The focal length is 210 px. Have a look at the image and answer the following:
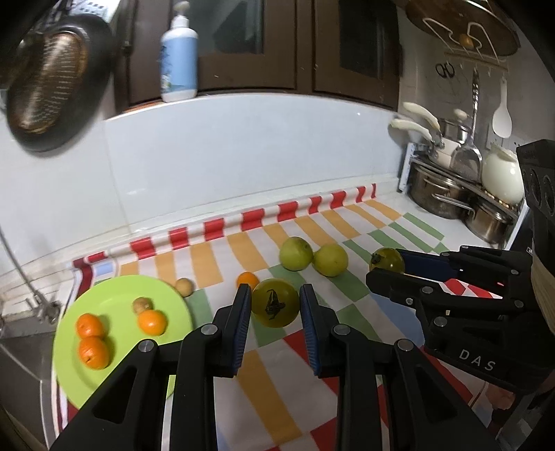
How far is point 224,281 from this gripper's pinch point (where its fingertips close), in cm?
18.8

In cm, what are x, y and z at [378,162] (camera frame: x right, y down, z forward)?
(28.8, -20.5, 51.8)

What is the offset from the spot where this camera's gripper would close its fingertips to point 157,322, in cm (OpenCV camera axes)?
(-13.6, 6.5, 7.4)

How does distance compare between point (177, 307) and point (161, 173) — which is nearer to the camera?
point (177, 307)

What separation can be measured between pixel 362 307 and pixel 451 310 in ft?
0.64

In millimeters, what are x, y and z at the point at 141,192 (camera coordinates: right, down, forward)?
(-223, -73, 300)

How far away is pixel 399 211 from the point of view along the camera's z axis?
0.46 meters

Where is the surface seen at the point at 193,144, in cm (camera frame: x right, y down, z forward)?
(-13.1, -14.8, 30.3)

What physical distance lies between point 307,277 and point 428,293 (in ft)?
0.72

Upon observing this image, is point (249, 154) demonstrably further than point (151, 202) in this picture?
Yes

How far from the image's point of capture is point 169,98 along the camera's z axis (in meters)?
0.26

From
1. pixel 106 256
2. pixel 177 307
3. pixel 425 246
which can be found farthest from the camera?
pixel 425 246

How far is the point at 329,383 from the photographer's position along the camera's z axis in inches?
6.95

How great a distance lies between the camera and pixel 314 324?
85 millimetres

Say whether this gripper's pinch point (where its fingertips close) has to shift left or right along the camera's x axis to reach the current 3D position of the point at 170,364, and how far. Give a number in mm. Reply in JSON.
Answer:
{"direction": "left", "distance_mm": 41}

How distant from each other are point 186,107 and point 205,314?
11.91 inches

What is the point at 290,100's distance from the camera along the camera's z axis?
330 mm

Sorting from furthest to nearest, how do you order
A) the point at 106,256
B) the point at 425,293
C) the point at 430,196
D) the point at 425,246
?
1. the point at 430,196
2. the point at 425,246
3. the point at 106,256
4. the point at 425,293

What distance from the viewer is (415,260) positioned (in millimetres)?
138

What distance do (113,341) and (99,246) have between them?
0.19 metres

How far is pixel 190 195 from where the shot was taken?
0.35m

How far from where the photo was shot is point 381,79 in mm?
447

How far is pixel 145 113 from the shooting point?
238 millimetres

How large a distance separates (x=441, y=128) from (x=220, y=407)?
749 millimetres

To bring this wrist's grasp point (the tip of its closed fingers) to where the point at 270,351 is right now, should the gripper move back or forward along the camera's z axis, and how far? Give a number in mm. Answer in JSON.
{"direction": "forward", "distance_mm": 81}

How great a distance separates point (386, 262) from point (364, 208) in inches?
15.44

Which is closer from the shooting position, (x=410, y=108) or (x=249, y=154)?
(x=249, y=154)
